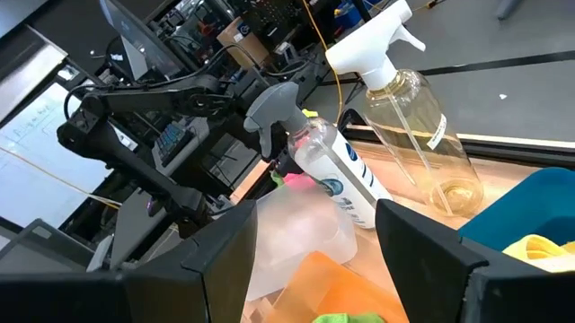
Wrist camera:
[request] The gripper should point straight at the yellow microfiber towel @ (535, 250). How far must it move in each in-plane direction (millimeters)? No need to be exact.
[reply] Right by 205 mm and down by 107 mm
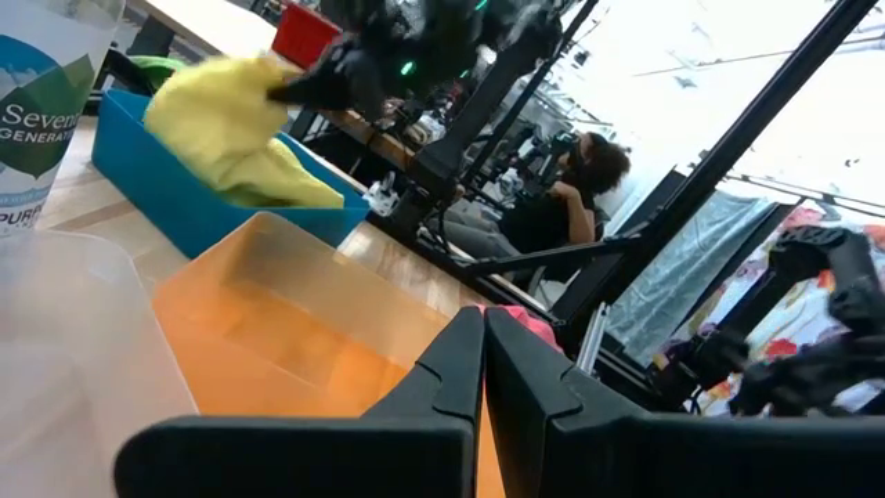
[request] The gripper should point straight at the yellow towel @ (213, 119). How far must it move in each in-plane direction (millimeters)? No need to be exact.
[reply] Left by 232 mm and up by 30 mm
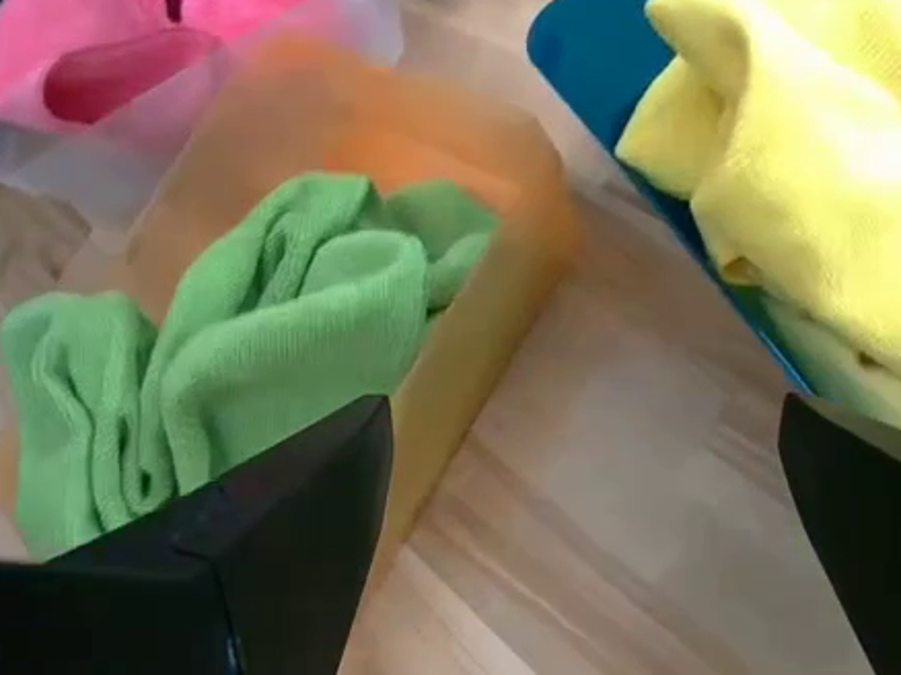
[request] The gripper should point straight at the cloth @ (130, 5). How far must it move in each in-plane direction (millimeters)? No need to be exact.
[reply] Left by 249 mm and up by 87 mm
